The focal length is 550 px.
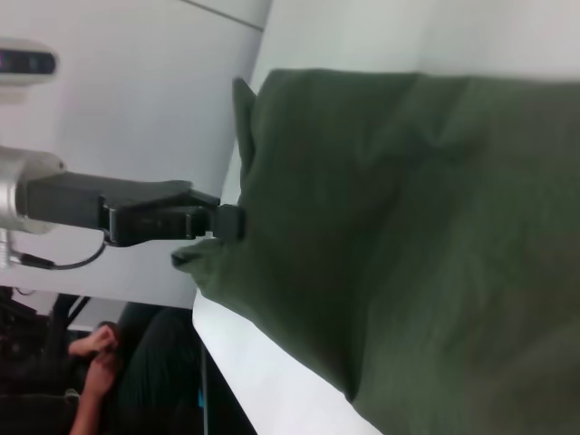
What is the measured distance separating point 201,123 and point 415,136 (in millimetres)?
457

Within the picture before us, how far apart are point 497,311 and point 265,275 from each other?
0.487ft

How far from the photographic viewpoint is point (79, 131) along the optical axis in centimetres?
67.8

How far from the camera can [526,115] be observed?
269mm

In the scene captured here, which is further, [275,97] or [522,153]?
[275,97]

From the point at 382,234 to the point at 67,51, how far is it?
1.603ft

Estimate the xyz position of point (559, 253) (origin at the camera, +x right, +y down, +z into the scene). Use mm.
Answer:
(116, 15, 243)

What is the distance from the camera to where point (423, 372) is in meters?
0.303

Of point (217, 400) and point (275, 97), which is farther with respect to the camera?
point (217, 400)

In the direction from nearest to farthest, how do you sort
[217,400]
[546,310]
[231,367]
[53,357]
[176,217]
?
[546,310] → [176,217] → [231,367] → [217,400] → [53,357]

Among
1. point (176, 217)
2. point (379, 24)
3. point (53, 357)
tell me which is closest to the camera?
point (176, 217)

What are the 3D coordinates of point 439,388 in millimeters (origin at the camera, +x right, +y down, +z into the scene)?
(76, 89, 292)

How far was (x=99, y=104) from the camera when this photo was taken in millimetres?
680

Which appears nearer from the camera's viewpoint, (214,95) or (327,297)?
(327,297)

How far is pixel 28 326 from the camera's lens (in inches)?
55.61

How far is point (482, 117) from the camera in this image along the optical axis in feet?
0.960

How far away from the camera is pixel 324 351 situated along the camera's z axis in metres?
0.363

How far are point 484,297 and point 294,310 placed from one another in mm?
130

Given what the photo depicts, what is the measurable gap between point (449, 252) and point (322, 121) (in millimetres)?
119

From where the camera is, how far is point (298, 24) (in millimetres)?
613

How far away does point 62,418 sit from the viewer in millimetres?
1441

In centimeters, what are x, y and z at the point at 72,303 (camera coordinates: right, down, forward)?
(-58.2, 21.8, 144.3)

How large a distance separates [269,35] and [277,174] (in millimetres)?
386
